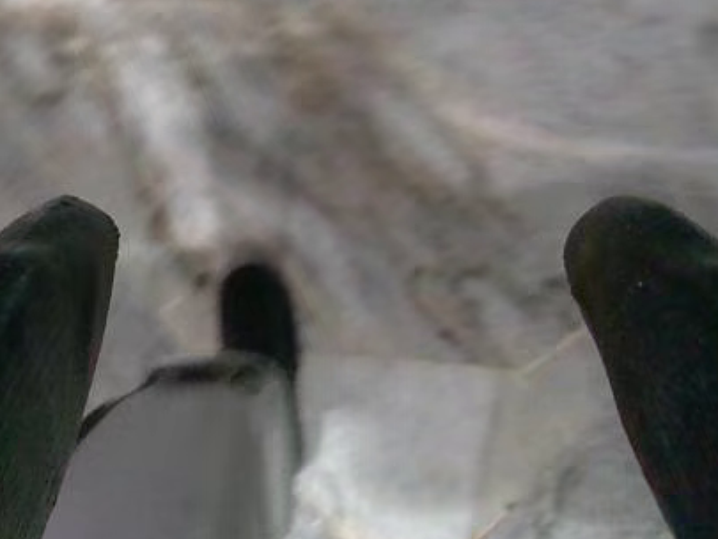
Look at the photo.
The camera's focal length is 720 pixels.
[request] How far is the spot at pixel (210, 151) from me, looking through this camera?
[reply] Roughly 634 millimeters.
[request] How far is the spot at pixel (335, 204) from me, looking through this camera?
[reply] Roughly 642 millimeters.
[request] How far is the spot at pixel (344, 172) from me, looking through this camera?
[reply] Roughly 641 millimeters.
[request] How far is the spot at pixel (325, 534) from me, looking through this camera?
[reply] Roughly 662 millimeters.
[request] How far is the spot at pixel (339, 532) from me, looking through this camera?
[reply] Roughly 663 millimeters.
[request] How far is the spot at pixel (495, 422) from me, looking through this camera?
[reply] Roughly 664 millimeters.
